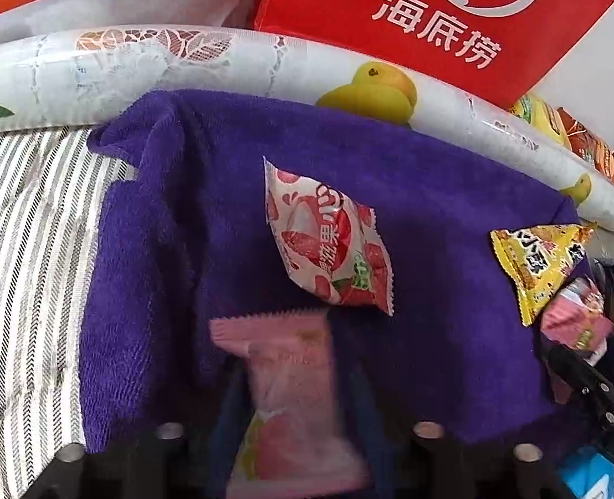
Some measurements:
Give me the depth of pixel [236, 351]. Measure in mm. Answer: 110
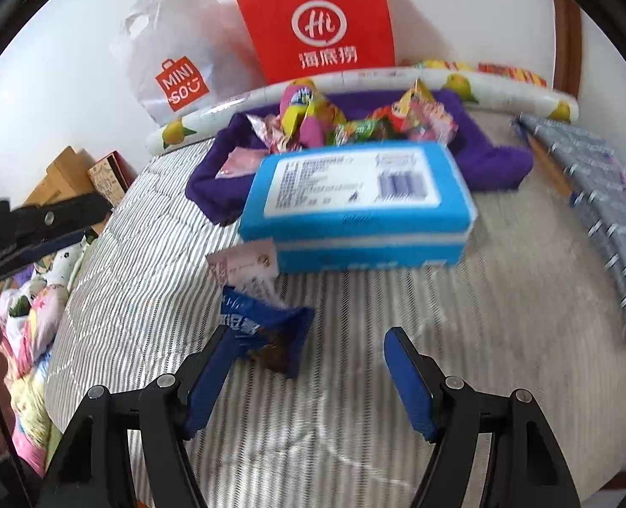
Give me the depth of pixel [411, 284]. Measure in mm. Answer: 180
